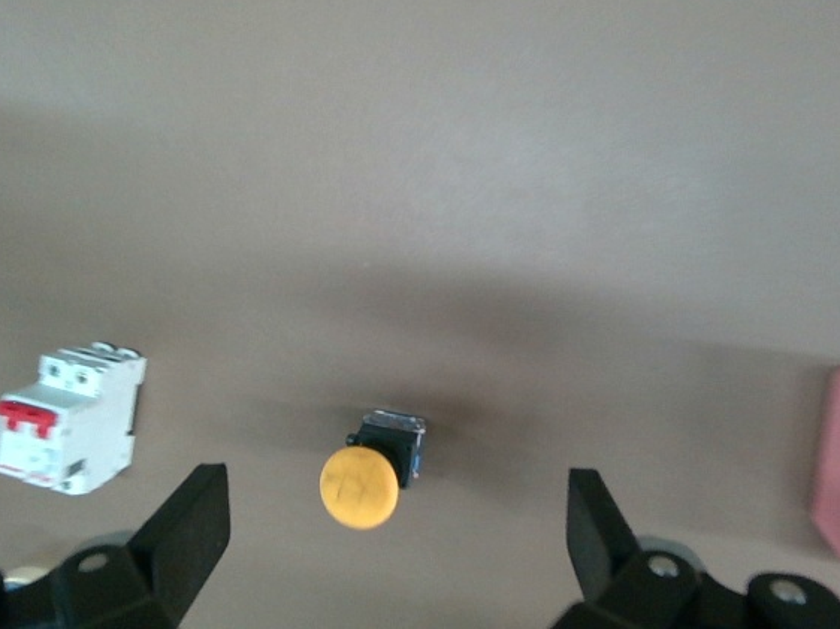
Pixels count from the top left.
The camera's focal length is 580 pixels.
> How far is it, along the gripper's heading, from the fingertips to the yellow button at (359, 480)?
10.2 cm.
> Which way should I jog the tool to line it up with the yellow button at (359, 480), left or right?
The yellow button at (359, 480)? left.
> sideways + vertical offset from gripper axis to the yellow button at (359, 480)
It's 2.7 cm to the left and 5.0 cm down.
